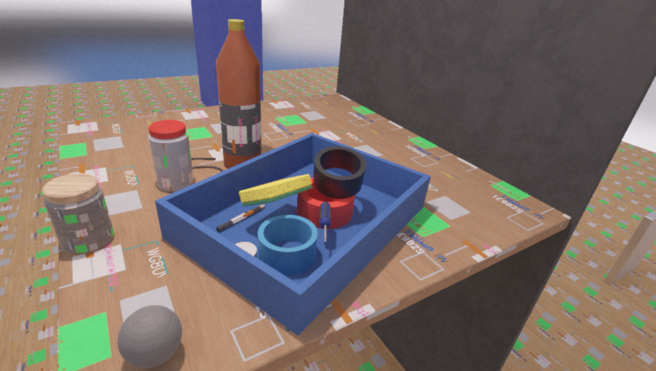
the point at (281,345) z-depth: 46 centimetres.
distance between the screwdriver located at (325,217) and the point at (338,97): 86 centimetres.
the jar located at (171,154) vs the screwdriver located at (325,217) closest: The screwdriver.
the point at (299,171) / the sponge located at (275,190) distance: 26 centimetres.
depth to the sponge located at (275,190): 58 centimetres.
